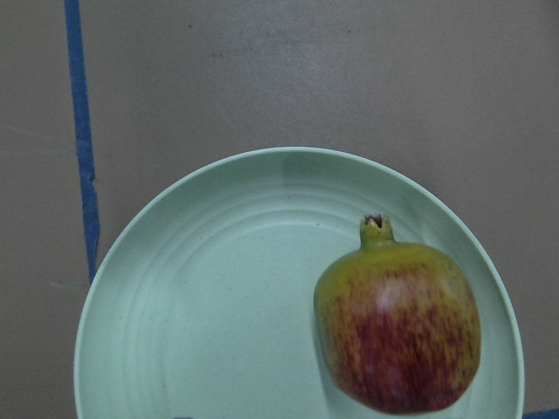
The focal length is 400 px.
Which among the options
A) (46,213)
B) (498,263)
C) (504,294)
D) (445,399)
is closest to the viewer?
(445,399)

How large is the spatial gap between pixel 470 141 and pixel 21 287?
0.285 meters

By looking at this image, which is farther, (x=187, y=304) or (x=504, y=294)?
(x=187, y=304)

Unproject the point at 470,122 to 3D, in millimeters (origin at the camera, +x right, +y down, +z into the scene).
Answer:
(112, -51, 239)

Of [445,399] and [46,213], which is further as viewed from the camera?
[46,213]

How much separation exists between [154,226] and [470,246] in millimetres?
167

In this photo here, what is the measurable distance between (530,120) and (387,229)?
0.408 feet

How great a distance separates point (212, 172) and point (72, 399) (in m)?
0.160

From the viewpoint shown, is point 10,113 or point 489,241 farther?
point 10,113

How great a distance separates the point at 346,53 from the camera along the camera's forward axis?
24.8 cm

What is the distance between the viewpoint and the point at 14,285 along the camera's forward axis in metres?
0.247

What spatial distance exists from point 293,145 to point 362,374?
137 mm

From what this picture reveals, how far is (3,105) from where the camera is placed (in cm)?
25.9

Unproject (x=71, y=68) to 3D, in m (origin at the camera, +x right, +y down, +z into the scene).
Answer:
(-0.134, -0.090, 0.258)

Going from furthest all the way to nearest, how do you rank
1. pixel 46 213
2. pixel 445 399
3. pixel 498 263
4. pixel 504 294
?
pixel 46 213 > pixel 498 263 > pixel 504 294 > pixel 445 399

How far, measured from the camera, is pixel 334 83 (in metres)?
0.247

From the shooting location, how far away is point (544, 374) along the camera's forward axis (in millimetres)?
224

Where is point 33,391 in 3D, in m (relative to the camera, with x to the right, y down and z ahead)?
(-0.148, 0.110, 0.241)

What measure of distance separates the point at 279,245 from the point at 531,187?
150mm

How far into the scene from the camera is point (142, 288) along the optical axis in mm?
228

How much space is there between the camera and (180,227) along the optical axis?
0.748 ft

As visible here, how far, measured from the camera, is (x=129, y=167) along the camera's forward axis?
0.820ft

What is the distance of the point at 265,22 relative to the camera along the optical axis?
0.253 m
